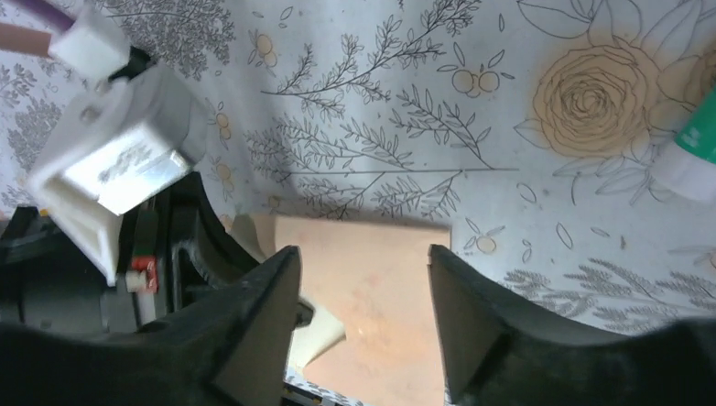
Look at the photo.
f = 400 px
Give the depth of pixel (485, 279) relative to the camera. Tell me briefly.

10.4 cm or so.

How far from the camera would you say pixel (603, 277) is? Answer in a sentence.

The camera is 16.6 cm from pixel (603, 277).

Can you tell me which is farther away, pixel (330, 381) or pixel (203, 41)? Answer in a sentence.

Pixel (330, 381) is the farther one.

distance from pixel (203, 41) to pixel (603, 277)? Tell me briefly.

23.5 cm

How far away from the viewer does pixel (643, 254) sit? Answer in a sentence.

The camera is 15.4 cm from pixel (643, 254).

Please give distance of pixel (43, 75) from pixel (330, 381). Tell me briefly.

Roughly 33.8 cm.

